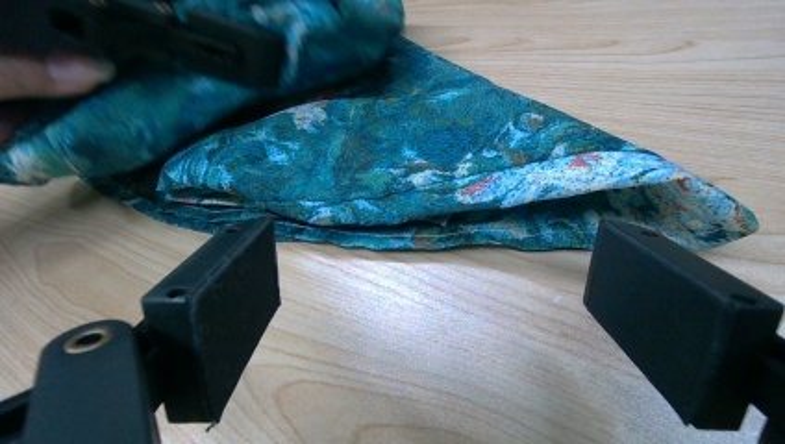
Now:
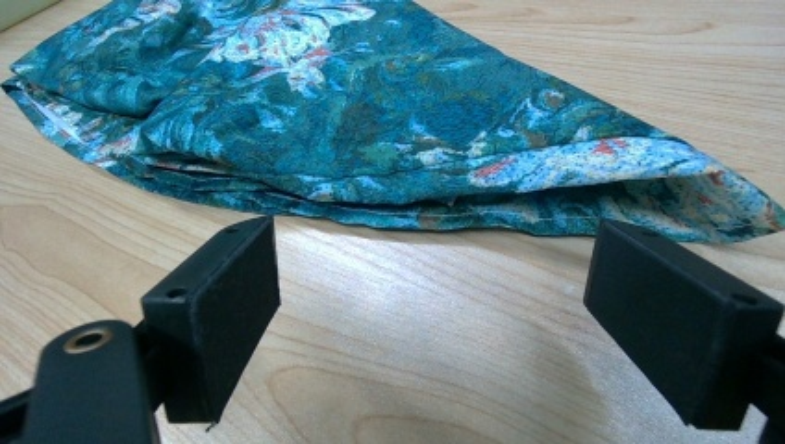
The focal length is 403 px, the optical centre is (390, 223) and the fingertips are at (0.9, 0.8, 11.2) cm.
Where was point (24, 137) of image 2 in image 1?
[62, 182]
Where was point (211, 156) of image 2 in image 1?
[222, 187]
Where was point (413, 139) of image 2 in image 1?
[405, 164]
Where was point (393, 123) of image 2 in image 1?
[388, 150]
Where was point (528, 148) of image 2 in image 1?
[510, 166]
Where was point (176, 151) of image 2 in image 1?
[192, 186]
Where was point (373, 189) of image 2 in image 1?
[368, 211]
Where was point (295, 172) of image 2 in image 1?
[297, 199]
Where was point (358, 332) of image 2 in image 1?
[358, 346]
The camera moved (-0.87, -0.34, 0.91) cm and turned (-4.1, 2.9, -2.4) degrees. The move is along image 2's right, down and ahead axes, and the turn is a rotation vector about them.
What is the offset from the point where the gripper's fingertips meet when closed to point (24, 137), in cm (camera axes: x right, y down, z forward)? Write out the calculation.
Match in image 1: (62, 182)
Lens distortion: small
Without the rotation = (62, 182) rotated by (4.1, -2.9, 2.4) degrees = (25, 135)
Parallax in y = 135 - 137 = -2 px, too small to triangulate
Depth by eye: about 22.4 cm
Right of the camera: about -20.5 cm
Down from the camera: about -4.8 cm
Offset = (right, down, depth) - fingertips = (-20.5, -4.8, 22.4) - (0.9, 0.8, 11.2) = (-21.4, -5.6, 11.2) cm
If I closed now, would that point be between the fingertips? no
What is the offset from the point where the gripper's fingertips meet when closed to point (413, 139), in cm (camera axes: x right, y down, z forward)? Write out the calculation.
Match in image 1: (405, 164)
Lens distortion: small
Without the rotation = (405, 164) rotated by (4.1, -2.9, 2.4) degrees = (388, 135)
Parallax in x = 388 - 413 = -25 px
Pixels from centre = 388 - 390 = -2 px
Depth = (focal length * move right - pixels from centre * move ahead) / parallax = (403 * (-0.87) - (-2) * 0.91) / (-25) = (-350.61 - (-1.82)) / (-25) = -348.79 / (-25) = 14.0 cm
Right of the camera = (x - centre x) * depth / focal length = (413 - 390) * 14.0 / 403 = 0.8 cm
Down from the camera = (y - centre y) * depth / focal length = (139 - 223) * 14.0 / 403 = -2.9 cm
Offset = (right, down, depth) - fingertips = (0.8, -2.9, 14.0) - (0.9, 0.8, 11.2) = (-0.1, -3.7, 2.8) cm
If I closed now, would that point be between the fingertips? no
